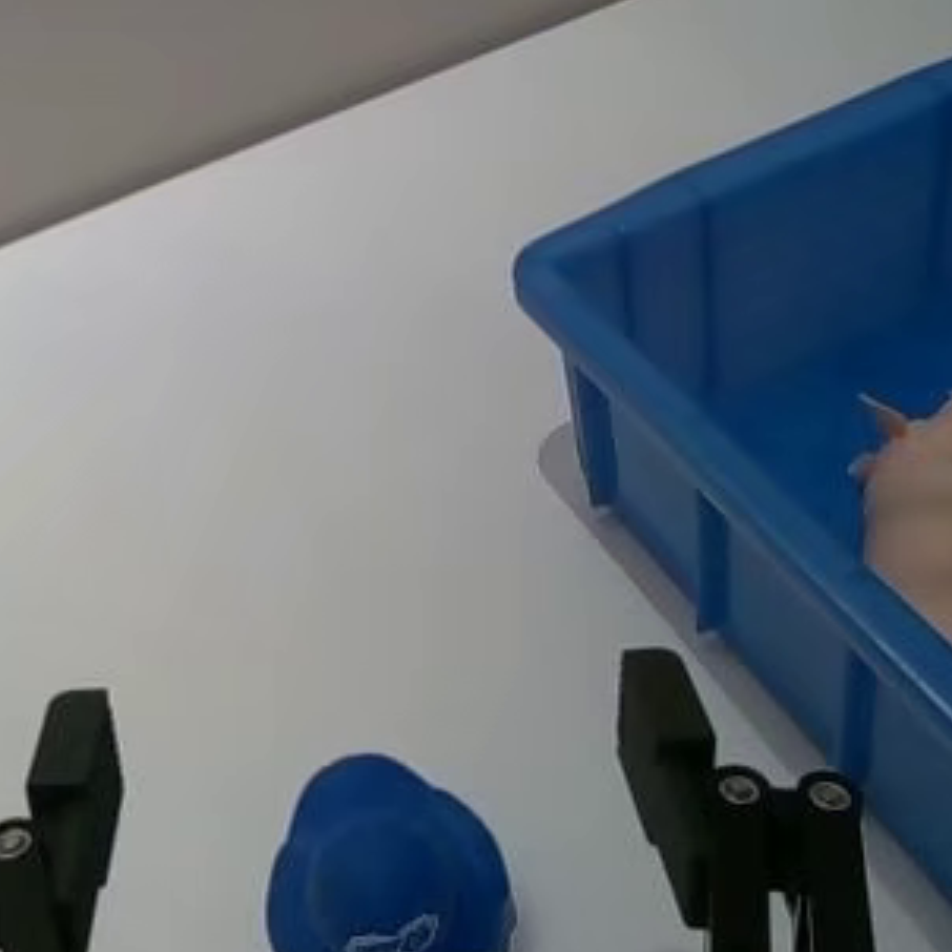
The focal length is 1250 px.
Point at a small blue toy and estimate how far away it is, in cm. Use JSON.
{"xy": [389, 871], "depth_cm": 20.5}
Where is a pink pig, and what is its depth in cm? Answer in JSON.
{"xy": [934, 502], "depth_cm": 26.1}
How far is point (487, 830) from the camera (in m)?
0.235
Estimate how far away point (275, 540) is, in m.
0.333
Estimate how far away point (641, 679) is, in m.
0.169
